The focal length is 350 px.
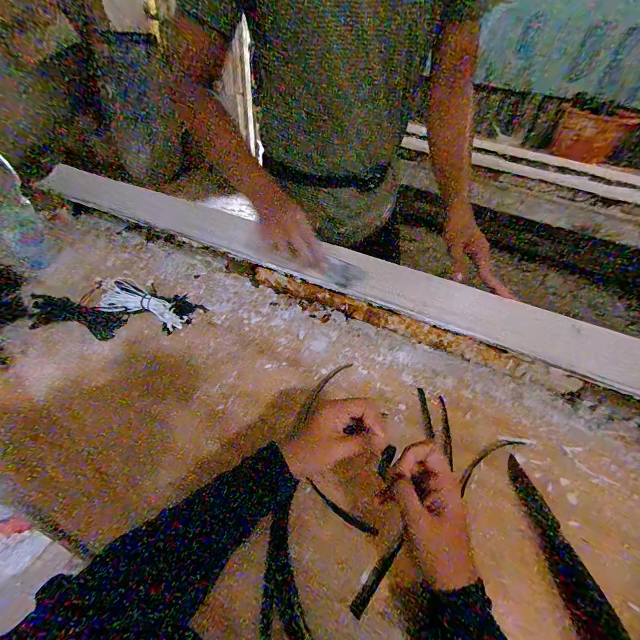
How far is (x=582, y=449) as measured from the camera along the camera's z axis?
0.47m

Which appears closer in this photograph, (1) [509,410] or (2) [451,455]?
(2) [451,455]

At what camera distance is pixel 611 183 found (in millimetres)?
492

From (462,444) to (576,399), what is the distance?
0.20 meters

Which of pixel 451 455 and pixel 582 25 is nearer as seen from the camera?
pixel 451 455

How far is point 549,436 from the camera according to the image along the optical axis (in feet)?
1.56

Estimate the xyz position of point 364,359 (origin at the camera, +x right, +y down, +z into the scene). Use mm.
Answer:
(71, 63, 549)

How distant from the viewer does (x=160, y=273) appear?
66.6 cm

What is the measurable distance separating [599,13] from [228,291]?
0.68 meters

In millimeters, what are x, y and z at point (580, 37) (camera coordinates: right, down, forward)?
(373, -404, 493)

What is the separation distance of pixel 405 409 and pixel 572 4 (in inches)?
24.34

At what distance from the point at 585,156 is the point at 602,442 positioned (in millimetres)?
414

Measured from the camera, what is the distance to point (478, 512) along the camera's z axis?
0.40 meters

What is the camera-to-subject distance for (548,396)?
51.4 centimetres

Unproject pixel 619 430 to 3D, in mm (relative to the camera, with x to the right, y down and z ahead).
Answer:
(423, 156, 488)

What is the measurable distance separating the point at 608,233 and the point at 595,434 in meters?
0.29

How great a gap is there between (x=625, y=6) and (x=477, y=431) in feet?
1.94

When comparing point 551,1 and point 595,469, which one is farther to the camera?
point 551,1

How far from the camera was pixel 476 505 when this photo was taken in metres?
0.40

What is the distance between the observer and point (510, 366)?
1.721 feet

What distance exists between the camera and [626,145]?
1.560 ft
